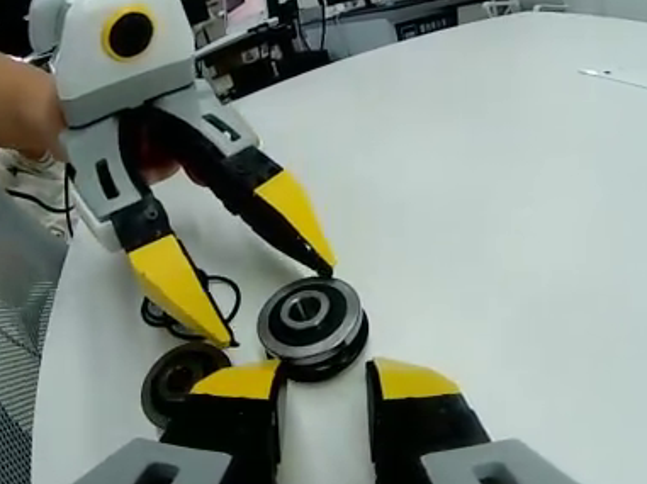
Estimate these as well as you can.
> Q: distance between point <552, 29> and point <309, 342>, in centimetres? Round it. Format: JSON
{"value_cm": 76}
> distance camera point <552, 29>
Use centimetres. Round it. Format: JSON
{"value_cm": 52}
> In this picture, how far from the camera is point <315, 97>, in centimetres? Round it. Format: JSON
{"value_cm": 47}
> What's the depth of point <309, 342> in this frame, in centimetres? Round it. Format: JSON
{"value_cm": 13}
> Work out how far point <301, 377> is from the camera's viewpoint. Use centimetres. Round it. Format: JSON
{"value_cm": 13}
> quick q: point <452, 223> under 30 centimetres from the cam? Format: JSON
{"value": true}
